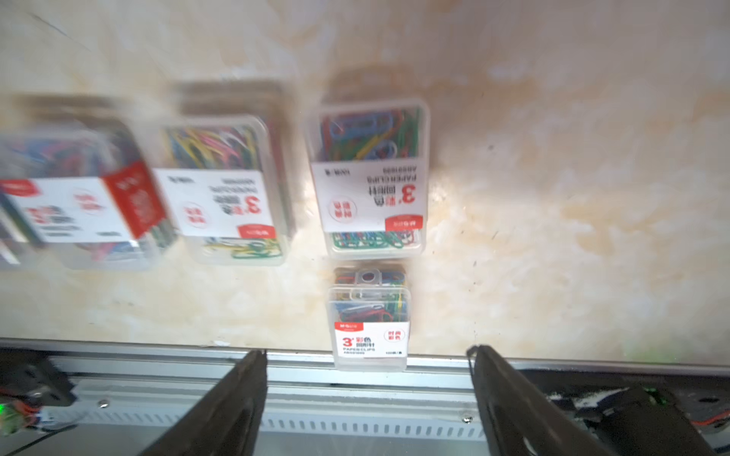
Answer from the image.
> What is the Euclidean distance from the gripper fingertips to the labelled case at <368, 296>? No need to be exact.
6 centimetres
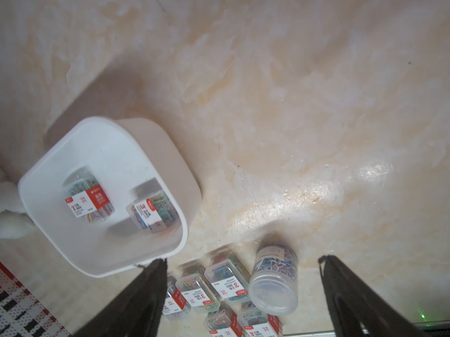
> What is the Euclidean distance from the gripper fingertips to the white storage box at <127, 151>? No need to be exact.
25 centimetres
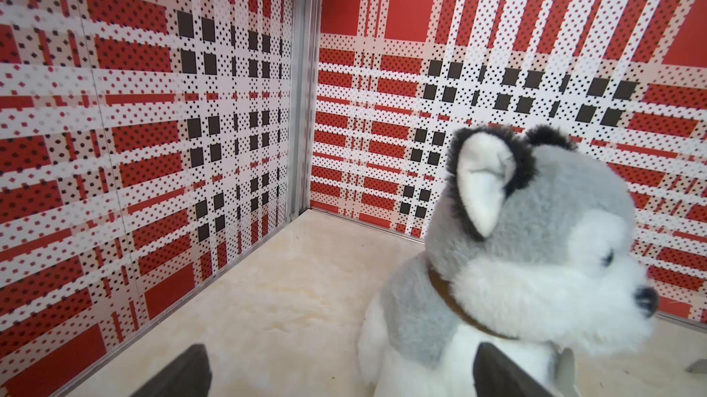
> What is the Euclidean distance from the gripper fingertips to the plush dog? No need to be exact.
10 centimetres
